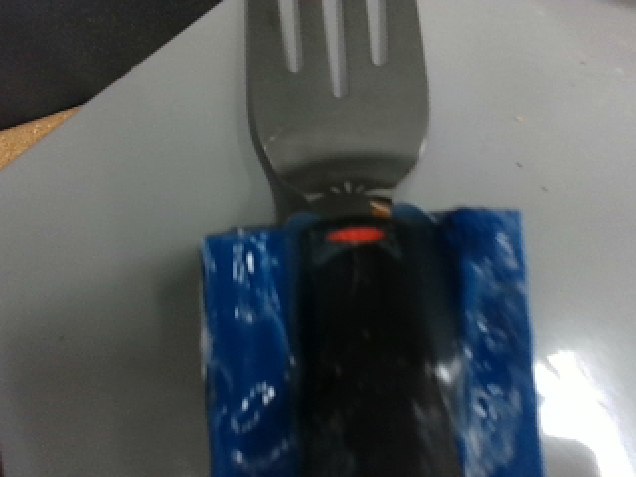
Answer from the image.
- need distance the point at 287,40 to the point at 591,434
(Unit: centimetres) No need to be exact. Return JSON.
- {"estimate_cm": 11}
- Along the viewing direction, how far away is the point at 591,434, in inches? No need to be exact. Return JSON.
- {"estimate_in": 5}
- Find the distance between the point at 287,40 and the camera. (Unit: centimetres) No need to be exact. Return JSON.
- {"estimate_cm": 15}
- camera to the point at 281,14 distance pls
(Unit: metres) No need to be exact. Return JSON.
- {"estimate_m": 0.15}
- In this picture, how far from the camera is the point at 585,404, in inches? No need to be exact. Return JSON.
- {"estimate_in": 5}
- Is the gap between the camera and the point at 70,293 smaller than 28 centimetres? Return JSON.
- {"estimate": true}
